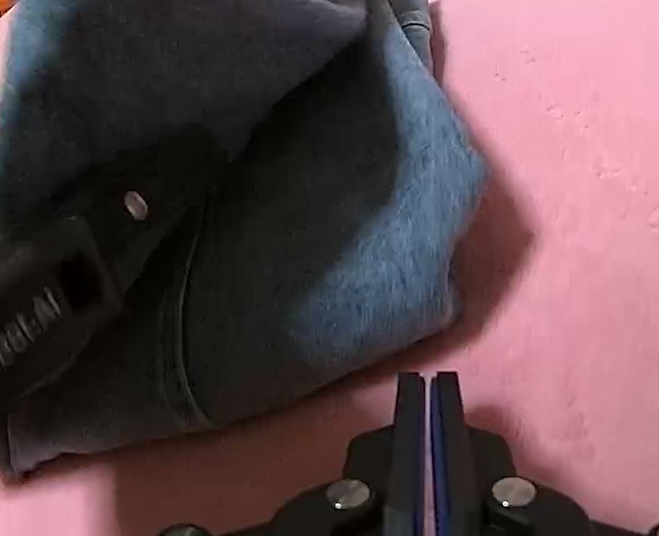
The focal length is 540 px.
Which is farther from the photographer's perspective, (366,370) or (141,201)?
(366,370)

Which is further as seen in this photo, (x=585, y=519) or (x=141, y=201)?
(x=141, y=201)

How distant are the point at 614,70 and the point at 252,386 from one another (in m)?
0.173

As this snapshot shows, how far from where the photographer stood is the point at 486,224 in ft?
0.524

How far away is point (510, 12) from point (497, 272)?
0.148m

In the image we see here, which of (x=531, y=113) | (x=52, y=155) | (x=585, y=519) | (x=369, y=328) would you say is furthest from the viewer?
(x=531, y=113)

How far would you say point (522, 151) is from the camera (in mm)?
170

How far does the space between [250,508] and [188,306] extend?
0.062m

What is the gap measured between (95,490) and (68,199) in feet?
0.392

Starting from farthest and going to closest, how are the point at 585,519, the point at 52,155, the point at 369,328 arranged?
the point at 369,328 > the point at 52,155 > the point at 585,519

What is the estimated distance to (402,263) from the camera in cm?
13.8

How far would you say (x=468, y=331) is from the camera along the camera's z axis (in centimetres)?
14.3

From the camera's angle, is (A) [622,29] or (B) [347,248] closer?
(B) [347,248]

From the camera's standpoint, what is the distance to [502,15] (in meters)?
0.223

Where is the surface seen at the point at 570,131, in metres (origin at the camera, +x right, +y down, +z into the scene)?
(0.082, -0.048, 0.166)

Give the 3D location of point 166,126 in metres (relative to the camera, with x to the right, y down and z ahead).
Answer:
(-0.045, -0.037, 0.135)

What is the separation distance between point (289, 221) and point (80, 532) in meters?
0.139

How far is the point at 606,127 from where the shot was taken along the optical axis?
160mm

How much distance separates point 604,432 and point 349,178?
102 mm

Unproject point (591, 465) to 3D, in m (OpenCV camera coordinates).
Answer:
(0.060, 0.048, 0.109)

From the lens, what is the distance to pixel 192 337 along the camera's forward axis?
154 millimetres

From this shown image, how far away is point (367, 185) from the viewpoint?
0.512 ft

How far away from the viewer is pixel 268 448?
0.150 metres
